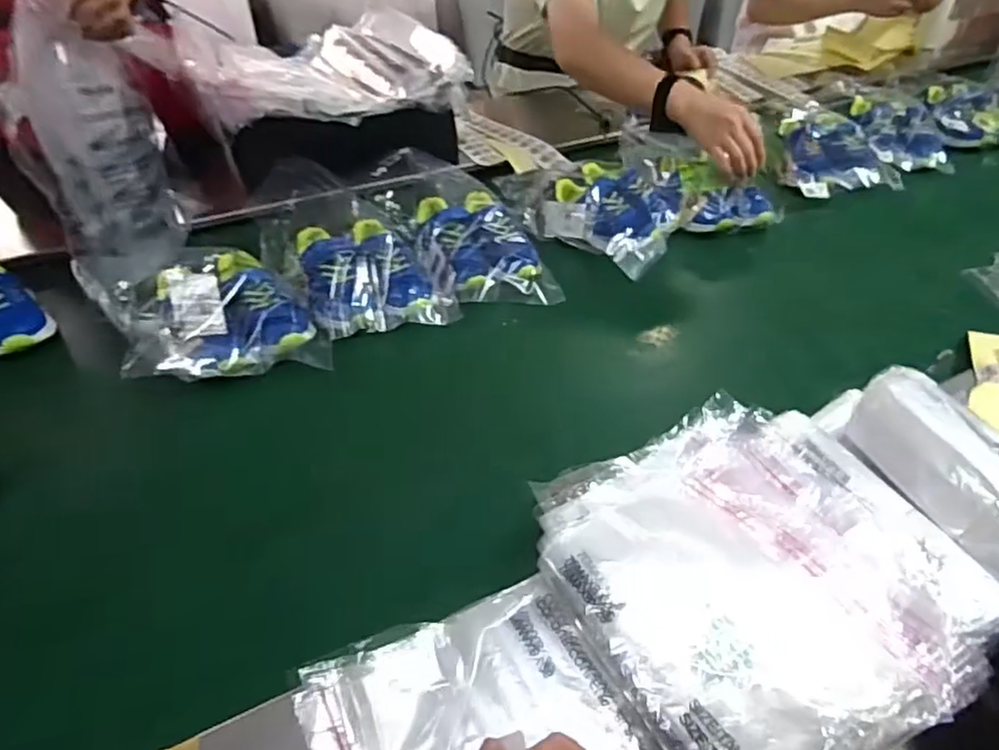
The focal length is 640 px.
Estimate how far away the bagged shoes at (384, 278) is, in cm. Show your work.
Edges: (307, 301), (453, 301)
Physical size ~ 19.7 cm
Size in pixels = 453 - 307 = 146 px
Distance from the camera = focal length * physical size / size in pixels = 640 * 19.7 / 146 = 86.4 cm
